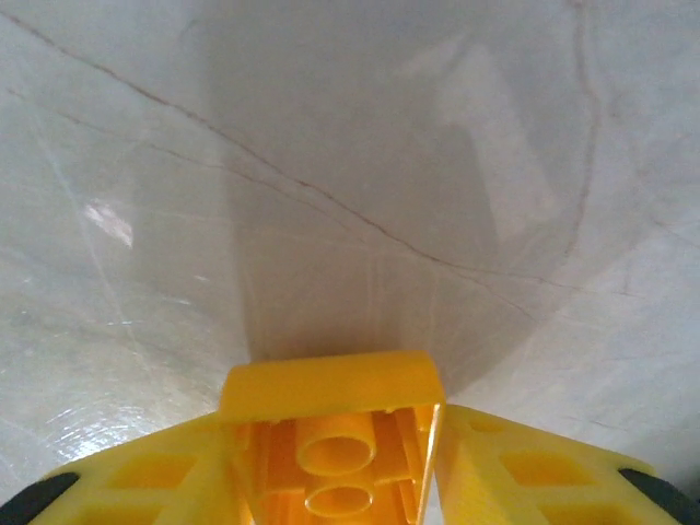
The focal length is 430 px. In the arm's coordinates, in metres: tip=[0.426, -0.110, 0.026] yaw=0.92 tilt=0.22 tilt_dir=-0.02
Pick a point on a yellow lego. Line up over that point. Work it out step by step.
Yellow lego: pixel (334, 436)
Where the gripper would land: (347, 426)
Offset right in the image ≈ -0.004 m
Offset up in the image ≈ 0.017 m (as if seen from straight overhead; perspective puts the point's pixel below the landing spot)
Image right, in the arm's axes = (cos(yaw), sin(yaw)) = (cos(0.92), sin(0.92)) = (0.606, 0.796)
Image up, in the arm's axes = (-sin(yaw), cos(yaw)) = (-0.796, 0.606)
Move = offset right × image right + offset up × image up = -0.004 × (0.606, 0.796) + 0.017 × (-0.796, 0.606) = (-0.016, 0.007) m
Goal = tip + move = (0.426, -0.110) + (-0.016, 0.007) = (0.410, -0.103) m
Distance to move = √((-0.016)² + 0.007²) = 0.017 m
Lined up already (within 0.02 m)? 0.017 < 0.02, so yes
